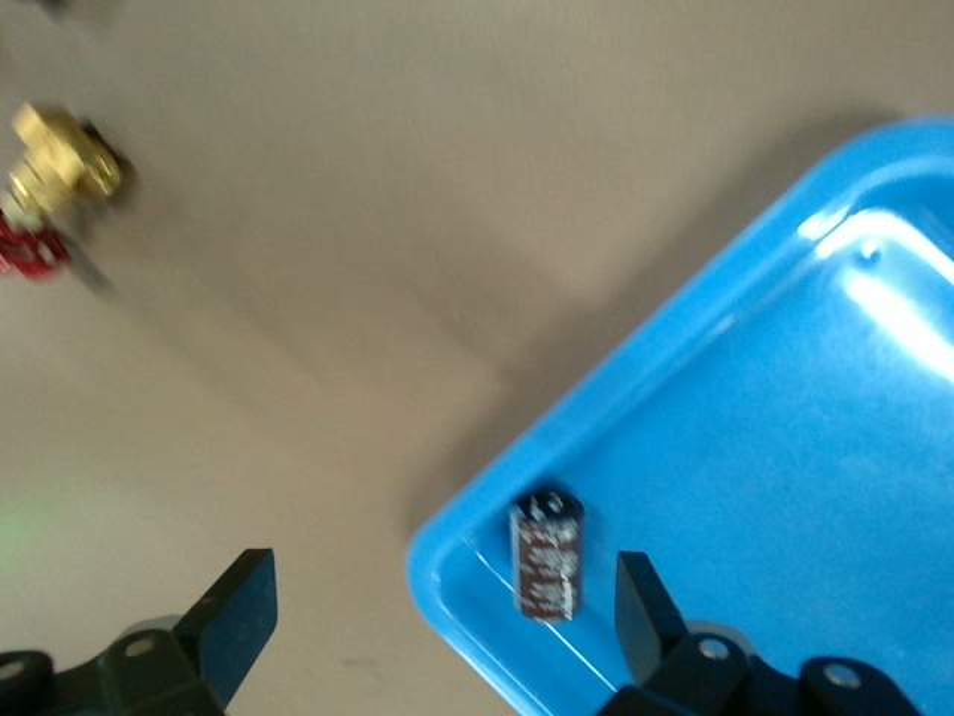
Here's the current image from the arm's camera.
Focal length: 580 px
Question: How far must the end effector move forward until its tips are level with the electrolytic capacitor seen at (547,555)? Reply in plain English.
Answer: It's 61 millimeters.

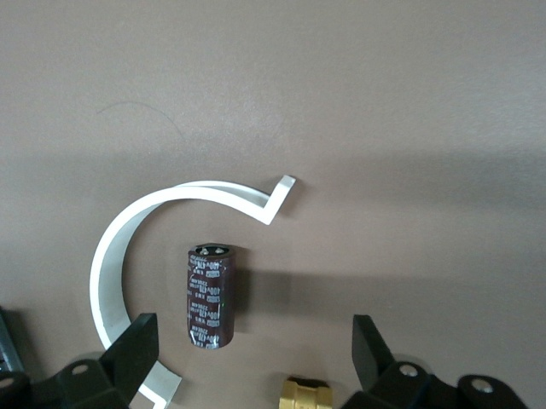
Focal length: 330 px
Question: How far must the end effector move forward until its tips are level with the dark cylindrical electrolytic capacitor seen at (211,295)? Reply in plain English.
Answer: It's 35 millimeters.

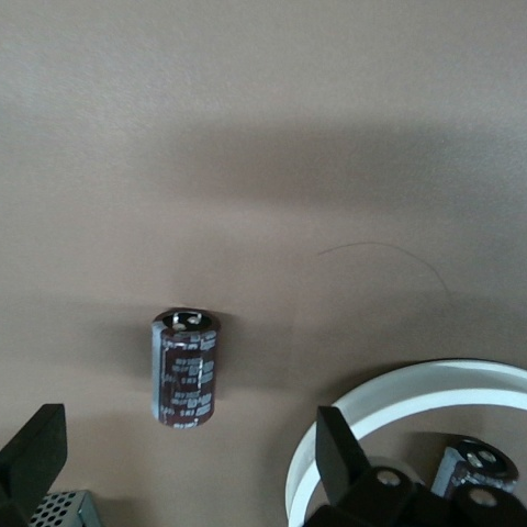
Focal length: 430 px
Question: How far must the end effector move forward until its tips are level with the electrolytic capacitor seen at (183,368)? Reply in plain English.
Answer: It's 17 millimeters.

